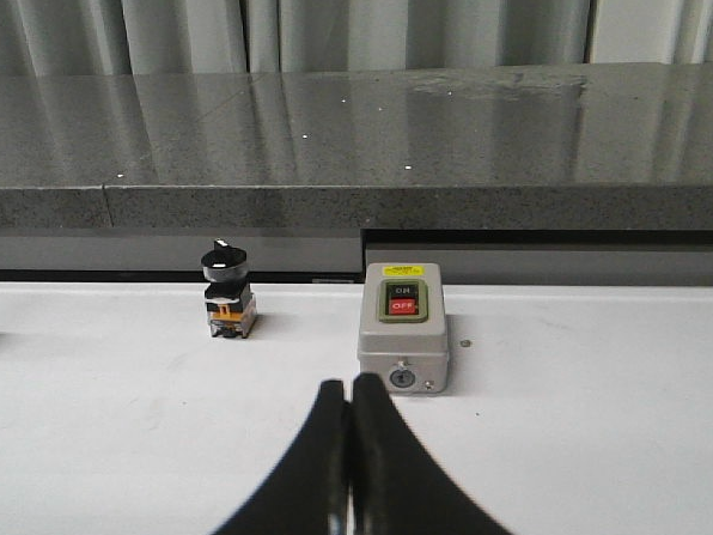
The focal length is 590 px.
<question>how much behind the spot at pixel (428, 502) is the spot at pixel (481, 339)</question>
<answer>38.0 cm</answer>
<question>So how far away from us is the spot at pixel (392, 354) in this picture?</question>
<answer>37.9 cm</answer>
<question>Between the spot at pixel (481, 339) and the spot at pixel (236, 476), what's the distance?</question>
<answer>21.0 cm</answer>
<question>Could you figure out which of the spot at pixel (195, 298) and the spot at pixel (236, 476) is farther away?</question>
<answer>the spot at pixel (195, 298)</answer>
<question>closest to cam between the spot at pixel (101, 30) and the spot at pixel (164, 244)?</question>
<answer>the spot at pixel (164, 244)</answer>
